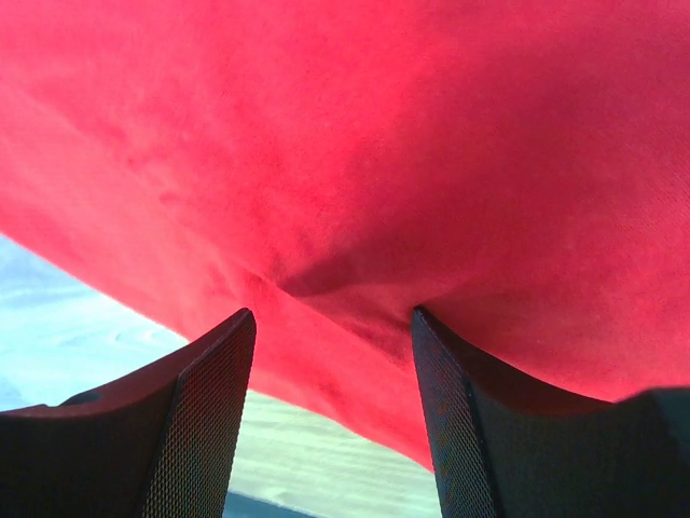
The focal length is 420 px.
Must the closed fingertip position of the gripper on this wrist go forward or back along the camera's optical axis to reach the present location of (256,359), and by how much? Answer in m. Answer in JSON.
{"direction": "forward", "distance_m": 0.051}

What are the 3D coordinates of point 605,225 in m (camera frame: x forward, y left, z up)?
(0.102, -0.063, 0.009)

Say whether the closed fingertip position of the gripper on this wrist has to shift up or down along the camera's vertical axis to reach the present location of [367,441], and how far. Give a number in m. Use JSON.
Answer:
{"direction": "down", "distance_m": 0.075}

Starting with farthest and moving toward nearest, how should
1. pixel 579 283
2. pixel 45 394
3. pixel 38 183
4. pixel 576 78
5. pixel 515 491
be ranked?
1. pixel 45 394
2. pixel 38 183
3. pixel 579 283
4. pixel 576 78
5. pixel 515 491

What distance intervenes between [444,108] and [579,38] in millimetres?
30

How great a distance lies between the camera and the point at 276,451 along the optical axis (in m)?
0.280

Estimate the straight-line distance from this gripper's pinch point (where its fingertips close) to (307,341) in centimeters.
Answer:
3.5

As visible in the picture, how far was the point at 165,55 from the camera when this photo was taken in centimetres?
12.2

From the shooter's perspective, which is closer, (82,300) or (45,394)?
(82,300)

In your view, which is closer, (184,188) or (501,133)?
(501,133)

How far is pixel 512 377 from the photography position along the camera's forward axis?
85mm

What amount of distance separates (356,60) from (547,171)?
5.3 cm

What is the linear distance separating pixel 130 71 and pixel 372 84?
8.0 centimetres

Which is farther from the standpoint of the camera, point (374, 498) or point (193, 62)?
point (374, 498)

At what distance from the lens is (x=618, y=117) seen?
8.8 centimetres

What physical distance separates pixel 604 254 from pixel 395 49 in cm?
7.3

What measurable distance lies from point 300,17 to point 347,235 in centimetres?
6.2

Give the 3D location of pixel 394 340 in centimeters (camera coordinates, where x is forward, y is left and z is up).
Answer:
(15.8, -1.7, -2.9)

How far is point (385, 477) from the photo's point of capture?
0.772ft

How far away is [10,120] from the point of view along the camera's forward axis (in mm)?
170

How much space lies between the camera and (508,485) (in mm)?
62

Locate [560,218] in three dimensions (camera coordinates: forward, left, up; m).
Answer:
(0.106, -0.053, 0.011)

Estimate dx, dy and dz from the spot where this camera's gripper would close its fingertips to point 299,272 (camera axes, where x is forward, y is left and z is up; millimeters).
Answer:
(4, 12, 16)

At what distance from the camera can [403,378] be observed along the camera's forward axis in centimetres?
17.0

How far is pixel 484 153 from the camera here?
10.4 cm

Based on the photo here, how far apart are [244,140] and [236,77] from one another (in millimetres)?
20

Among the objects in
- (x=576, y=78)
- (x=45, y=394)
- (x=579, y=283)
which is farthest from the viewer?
(x=45, y=394)
